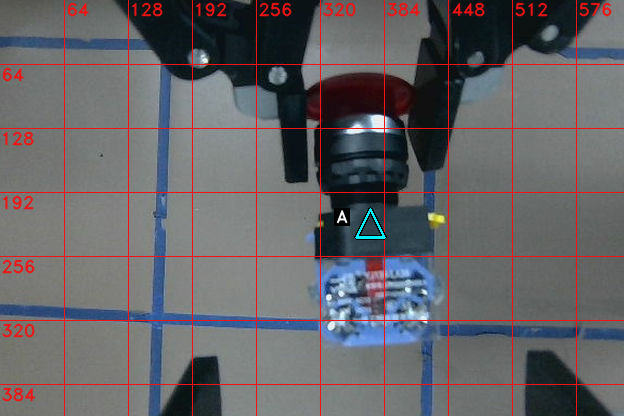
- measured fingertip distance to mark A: 0.048 m
